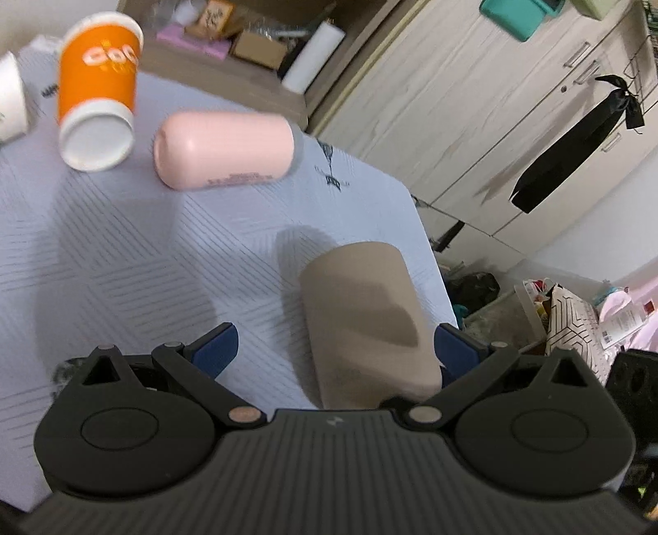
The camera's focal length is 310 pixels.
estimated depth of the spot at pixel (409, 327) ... 16 cm
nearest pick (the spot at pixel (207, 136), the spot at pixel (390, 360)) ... the spot at pixel (390, 360)
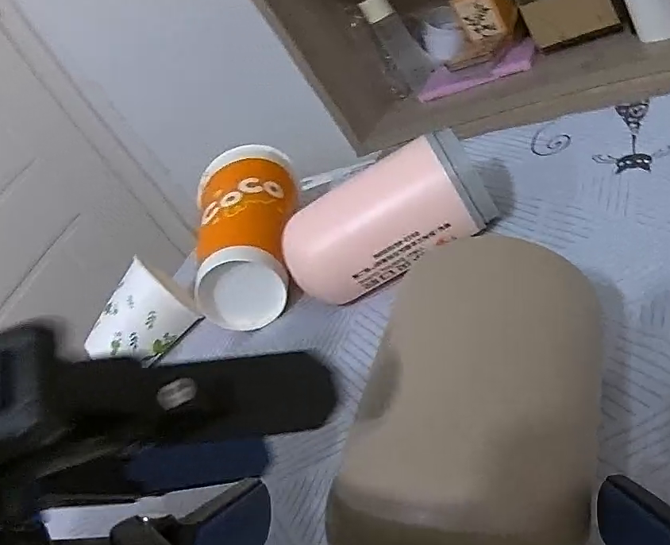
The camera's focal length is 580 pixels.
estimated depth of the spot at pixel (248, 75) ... 126 cm
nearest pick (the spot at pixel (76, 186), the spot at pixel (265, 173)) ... the spot at pixel (265, 173)
